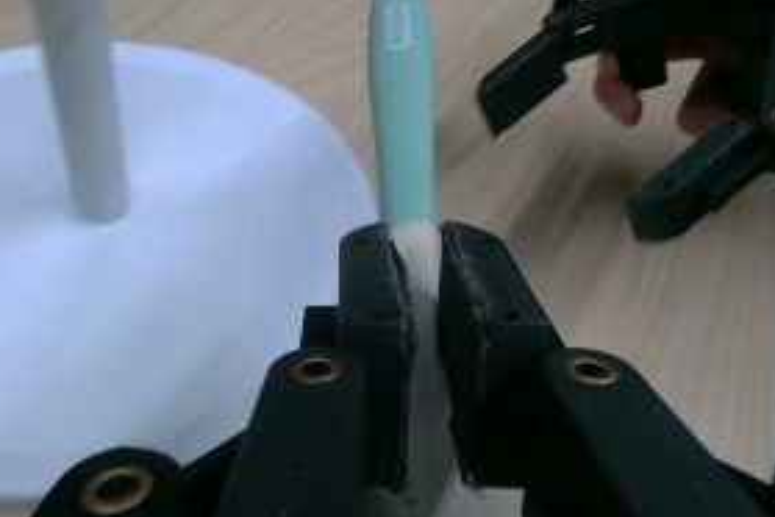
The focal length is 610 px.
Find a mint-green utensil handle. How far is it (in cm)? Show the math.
Position in the image: (401, 81)
Endpoints: (370, 98), (434, 98)
Size in the image = 434 - 370 = 64 px
Real size: about 1.5 cm
Depth = focal length * real size / size in the image = 610 * 1.5 / 64 = 14.3 cm
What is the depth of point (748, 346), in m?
0.254
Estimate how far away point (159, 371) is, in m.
0.188
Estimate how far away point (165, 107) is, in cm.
26.8
